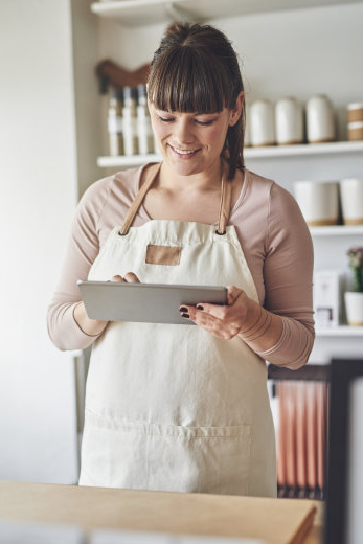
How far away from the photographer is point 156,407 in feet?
4.30

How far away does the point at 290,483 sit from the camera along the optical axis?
8.69 feet

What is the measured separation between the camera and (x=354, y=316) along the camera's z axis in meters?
2.59

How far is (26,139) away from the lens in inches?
110

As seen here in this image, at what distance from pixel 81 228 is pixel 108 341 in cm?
27

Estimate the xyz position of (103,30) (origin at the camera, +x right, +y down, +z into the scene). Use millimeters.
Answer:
(-352, -1081, 2969)

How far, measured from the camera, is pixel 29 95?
9.14 ft

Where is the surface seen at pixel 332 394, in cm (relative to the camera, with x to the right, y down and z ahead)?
(14, 11, 63)

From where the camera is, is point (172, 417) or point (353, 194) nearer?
point (172, 417)

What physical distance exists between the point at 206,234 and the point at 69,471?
1769mm

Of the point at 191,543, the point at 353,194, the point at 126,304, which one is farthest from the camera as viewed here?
the point at 353,194

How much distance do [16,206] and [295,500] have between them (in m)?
2.09

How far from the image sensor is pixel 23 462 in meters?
2.89

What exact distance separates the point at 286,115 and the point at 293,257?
1.38 m

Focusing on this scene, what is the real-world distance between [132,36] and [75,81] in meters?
0.40

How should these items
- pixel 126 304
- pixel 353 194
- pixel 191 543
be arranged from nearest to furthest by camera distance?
1. pixel 191 543
2. pixel 126 304
3. pixel 353 194

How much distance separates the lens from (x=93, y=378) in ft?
4.58

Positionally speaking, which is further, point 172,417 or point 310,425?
point 310,425

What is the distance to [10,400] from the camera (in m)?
2.88

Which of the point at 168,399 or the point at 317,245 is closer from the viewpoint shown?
the point at 168,399

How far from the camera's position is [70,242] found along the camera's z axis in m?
1.47

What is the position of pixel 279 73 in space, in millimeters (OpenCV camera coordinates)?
(413, -833, 2795)

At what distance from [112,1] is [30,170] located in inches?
30.2
